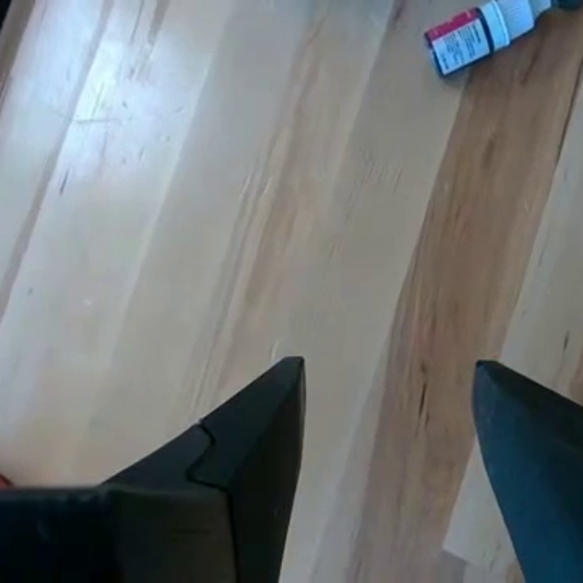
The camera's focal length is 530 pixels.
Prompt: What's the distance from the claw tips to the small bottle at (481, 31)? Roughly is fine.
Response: Roughly 154 mm

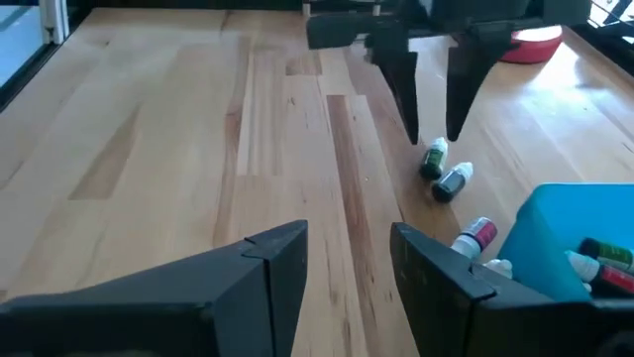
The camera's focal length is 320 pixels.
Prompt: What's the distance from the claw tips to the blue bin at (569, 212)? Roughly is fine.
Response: Roughly 179 mm

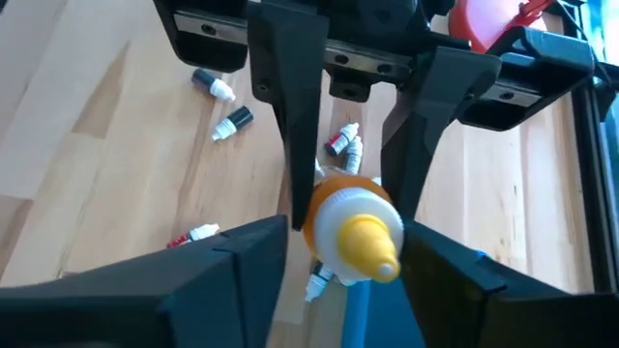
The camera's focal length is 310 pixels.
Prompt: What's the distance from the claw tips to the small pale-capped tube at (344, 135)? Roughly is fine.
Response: Roughly 248 mm

